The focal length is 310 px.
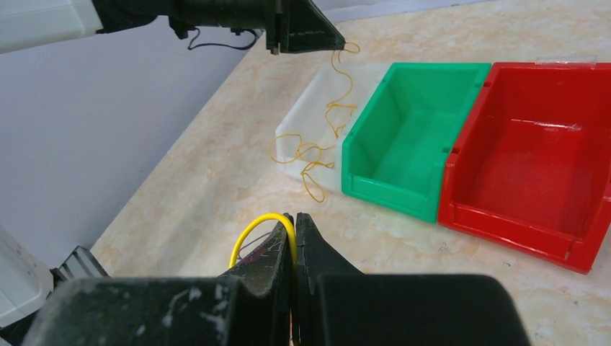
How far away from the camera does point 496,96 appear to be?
33.4 centimetres

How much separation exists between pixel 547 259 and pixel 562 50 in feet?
0.97

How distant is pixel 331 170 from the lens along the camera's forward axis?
0.40m

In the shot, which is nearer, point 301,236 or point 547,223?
point 301,236

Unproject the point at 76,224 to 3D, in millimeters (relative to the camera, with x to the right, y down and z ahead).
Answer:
(-506, 109, 681)

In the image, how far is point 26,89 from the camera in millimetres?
577

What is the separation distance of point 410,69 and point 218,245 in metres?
0.38

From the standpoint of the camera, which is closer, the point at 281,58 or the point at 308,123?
the point at 308,123

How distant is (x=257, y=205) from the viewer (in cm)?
49.8

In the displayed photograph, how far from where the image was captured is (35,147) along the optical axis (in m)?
0.60

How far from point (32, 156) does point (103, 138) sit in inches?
5.00

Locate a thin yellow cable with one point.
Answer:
(350, 79)

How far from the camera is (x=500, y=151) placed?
1.168 ft

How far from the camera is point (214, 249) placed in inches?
19.19

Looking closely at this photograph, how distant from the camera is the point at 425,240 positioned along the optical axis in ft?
1.12

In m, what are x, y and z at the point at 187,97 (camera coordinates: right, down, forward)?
(-0.306, -0.200, 0.804)

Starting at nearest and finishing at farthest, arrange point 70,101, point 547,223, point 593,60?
point 547,223 → point 593,60 → point 70,101

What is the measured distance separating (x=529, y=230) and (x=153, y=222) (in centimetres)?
60.1
